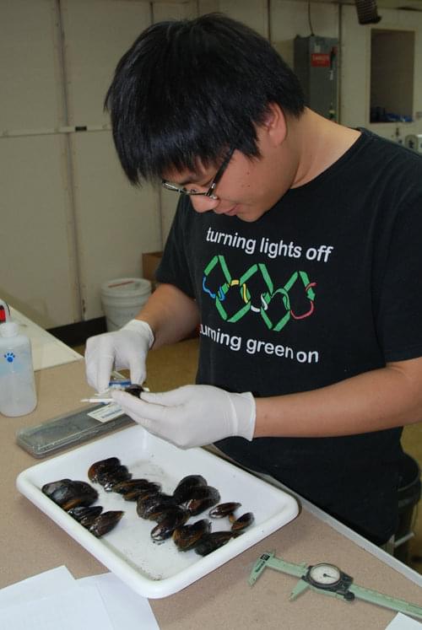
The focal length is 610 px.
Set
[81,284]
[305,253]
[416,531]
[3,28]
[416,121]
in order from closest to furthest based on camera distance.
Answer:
[305,253] → [416,531] → [3,28] → [81,284] → [416,121]

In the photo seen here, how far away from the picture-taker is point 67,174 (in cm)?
383

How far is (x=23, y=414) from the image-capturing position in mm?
1352

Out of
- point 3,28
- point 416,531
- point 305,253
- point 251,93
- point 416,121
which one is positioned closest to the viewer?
point 251,93

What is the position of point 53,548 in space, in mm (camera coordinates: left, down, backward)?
(238, 354, -920)

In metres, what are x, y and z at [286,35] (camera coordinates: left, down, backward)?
(-0.53, -1.97, -4.28)

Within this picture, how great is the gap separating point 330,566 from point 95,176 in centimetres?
343

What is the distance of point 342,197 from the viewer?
1006 millimetres

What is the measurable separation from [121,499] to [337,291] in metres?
0.50

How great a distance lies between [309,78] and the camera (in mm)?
4137

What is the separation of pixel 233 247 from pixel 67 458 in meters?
0.49

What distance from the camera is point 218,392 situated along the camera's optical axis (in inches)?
39.9

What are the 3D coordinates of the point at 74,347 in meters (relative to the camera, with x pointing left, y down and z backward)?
(0.91, 0.21, -4.04)

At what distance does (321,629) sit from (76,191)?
11.4 feet

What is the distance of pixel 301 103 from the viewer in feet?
3.00

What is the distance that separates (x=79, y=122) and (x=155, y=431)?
10.4 ft

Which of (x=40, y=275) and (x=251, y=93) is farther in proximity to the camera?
(x=40, y=275)

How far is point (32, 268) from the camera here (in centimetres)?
381

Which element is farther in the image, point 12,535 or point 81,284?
point 81,284

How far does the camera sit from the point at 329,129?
3.37ft

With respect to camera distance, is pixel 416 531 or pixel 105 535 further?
pixel 416 531

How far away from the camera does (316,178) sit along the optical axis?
40.7 inches

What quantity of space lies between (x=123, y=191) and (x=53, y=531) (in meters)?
3.32
